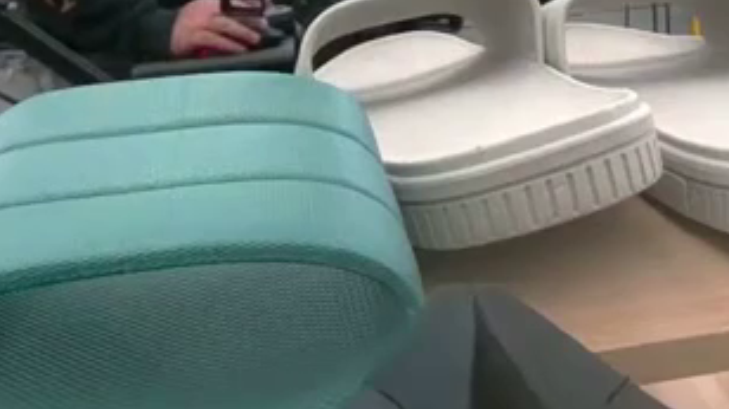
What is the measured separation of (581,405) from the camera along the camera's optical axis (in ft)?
0.229

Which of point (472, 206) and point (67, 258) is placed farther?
point (472, 206)

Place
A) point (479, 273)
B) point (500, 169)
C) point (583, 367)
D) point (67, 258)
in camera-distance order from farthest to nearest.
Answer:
point (479, 273), point (500, 169), point (67, 258), point (583, 367)

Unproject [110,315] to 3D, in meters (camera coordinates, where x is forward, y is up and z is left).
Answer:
(0.152, -0.021, 0.049)

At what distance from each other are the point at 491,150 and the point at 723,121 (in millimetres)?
95

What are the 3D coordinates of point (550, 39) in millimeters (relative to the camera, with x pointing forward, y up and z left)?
(293, 65, -73)

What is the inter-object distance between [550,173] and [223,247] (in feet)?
0.285

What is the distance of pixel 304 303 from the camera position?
15.2cm

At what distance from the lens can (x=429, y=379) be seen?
0.246ft

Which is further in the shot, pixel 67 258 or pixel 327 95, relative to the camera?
pixel 327 95

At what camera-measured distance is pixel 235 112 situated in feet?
0.585

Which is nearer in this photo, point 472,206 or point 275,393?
point 275,393

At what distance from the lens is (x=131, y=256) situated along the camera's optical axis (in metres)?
0.135

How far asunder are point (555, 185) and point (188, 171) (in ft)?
0.288

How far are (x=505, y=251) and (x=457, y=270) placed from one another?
1.7 cm

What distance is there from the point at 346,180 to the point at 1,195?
0.224 ft

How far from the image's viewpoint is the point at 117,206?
0.149m

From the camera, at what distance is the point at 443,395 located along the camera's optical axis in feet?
0.234

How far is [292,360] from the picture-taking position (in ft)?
0.498

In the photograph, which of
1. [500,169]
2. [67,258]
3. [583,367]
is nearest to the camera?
[583,367]

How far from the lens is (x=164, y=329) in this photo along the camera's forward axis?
15.3 centimetres

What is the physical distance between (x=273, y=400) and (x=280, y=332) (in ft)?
0.043

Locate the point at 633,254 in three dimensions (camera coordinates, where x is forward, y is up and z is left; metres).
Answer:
(0.219, -0.014, -0.078)
